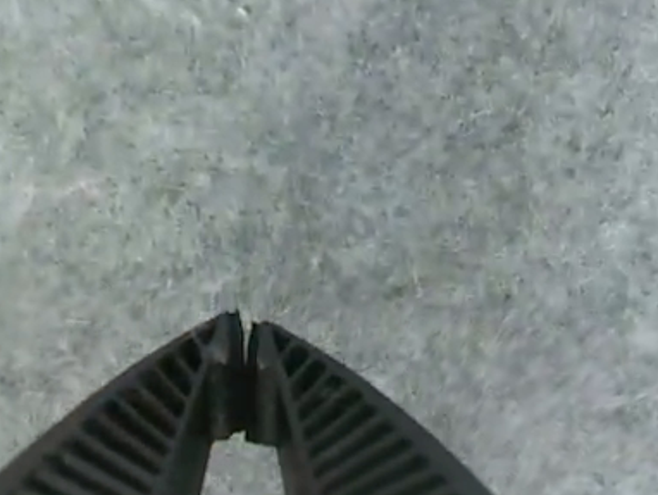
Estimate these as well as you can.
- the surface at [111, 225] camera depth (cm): 16.7
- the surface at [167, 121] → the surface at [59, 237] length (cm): 3.4
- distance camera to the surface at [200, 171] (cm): 16.9
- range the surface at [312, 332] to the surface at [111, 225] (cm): 5.0
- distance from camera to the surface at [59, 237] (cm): 16.5
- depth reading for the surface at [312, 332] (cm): 17.6
